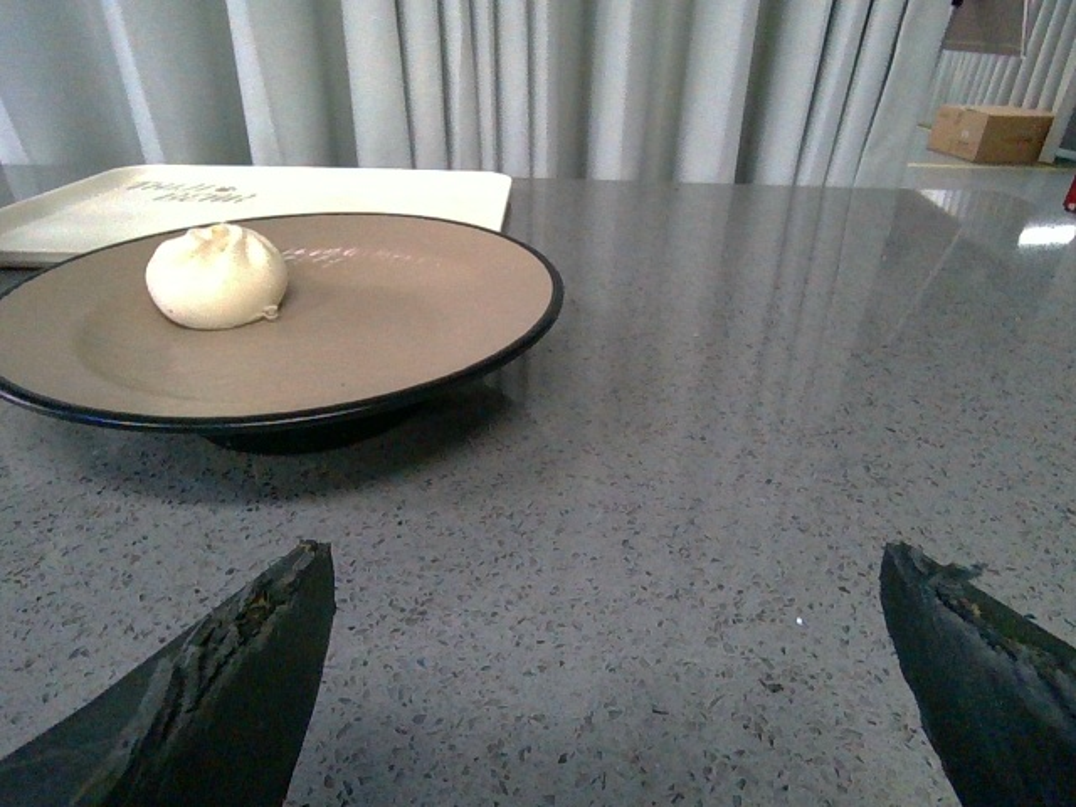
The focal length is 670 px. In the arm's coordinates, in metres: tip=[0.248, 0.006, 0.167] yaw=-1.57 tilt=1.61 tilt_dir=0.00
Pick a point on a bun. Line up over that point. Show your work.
Bun: at (216, 278)
Where the gripper would land: below the picture
Gap right in the picture ≈ -0.144 m
Gap up in the picture ≈ 0.196 m
Picture right, in the arm's axes = (cos(yaw), sin(yaw)) = (cos(-1.57), sin(-1.57)) = (0.001, -1.000)
Picture up, in the arm's axes = (-sin(yaw), cos(yaw)) = (1.000, 0.001)
Move = gap right × picture right + gap up × picture up = -0.144 × (0.001, -1.000) + 0.196 × (1.000, 0.001) = (0.196, 0.144) m
New position = tip + move = (0.248, 0.006) + (0.196, 0.144) = (0.444, 0.150) m
Distance to move = √(0.196² + 0.144²) = 0.243 m
Already lined up (within 0.02 m)? 0.243 ≥ 0.02, so no
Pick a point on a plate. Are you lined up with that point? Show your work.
Plate: at (422, 337)
Where the gripper would land: below the picture
Gap right in the picture ≈ -0.059 m
Gap up in the picture ≈ 0.198 m
Picture right, in the arm's axes = (cos(yaw), sin(yaw)) = (cos(-1.57), sin(-1.57)) = (0.001, -1.000)
Picture up, in the arm's axes = (-sin(yaw), cos(yaw)) = (1.000, 0.001)
Move = gap right × picture right + gap up × picture up = -0.059 × (0.001, -1.000) + 0.198 × (1.000, 0.001) = (0.198, 0.059) m
New position = tip + move = (0.248, 0.006) + (0.198, 0.059) = (0.446, 0.065) m
Distance to move = √(0.198² + 0.059²) = 0.207 m
Lined up (within 0.02 m)? 0.207 ≥ 0.02, so no
